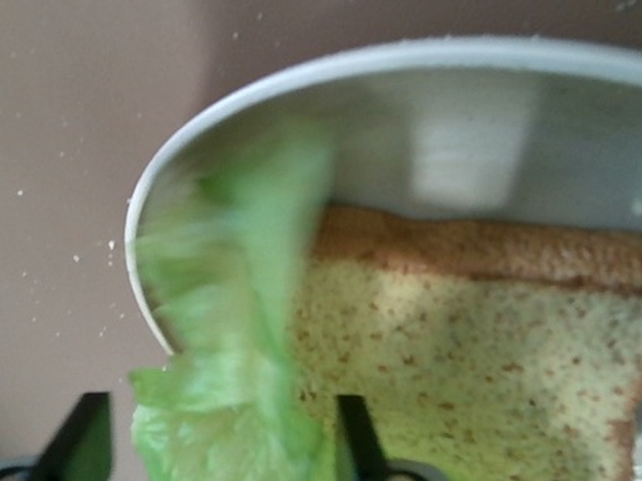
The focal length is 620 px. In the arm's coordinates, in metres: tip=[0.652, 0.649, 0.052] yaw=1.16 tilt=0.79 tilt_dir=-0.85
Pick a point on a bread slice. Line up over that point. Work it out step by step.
Bread slice: pixel (503, 345)
Going straight down, the gripper lands at: (227, 426)
Offset right in the picture ~ 0.059 m
Offset up in the picture ~ 0.031 m
Picture right, in the arm's axes = (cos(yaw), sin(yaw)) = (cos(1.16), sin(1.16)) = (0.399, 0.917)
Picture up, in the arm's axes = (-sin(yaw), cos(yaw)) = (-0.917, 0.399)
Move = offset right * picture right + offset up * picture up = 0.059 * (0.399, 0.917) + 0.031 * (-0.917, 0.399) = (-0.005, 0.066) m
New position = tip + move = (0.652, 0.649) + (-0.005, 0.066) = (0.647, 0.715) m
Length of the move = sqrt((-0.005)**2 + 0.066**2) = 0.066 m
Lined up already (within 0.02 m)? 0.066 >= 0.02, so no
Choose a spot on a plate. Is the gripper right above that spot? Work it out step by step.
Plate: pixel (562, 133)
Going straight down, the gripper lands at: (227, 426)
Offset right in the picture ~ 0.055 m
Offset up in the picture ~ 0.082 m
Picture right, in the arm's axes = (cos(yaw), sin(yaw)) = (cos(1.16), sin(1.16)) = (0.399, 0.917)
Picture up, in the arm's axes = (-sin(yaw), cos(yaw)) = (-0.917, 0.399)
Move = offset right * picture right + offset up * picture up = 0.055 * (0.399, 0.917) + 0.082 * (-0.917, 0.399) = (-0.053, 0.083) m
New position = tip + move = (0.652, 0.649) + (-0.053, 0.083) = (0.599, 0.732) m
Length of the move = sqrt((-0.053)**2 + 0.083**2) = 0.098 m
Lined up (within 0.02 m)? 0.098 >= 0.02, so no
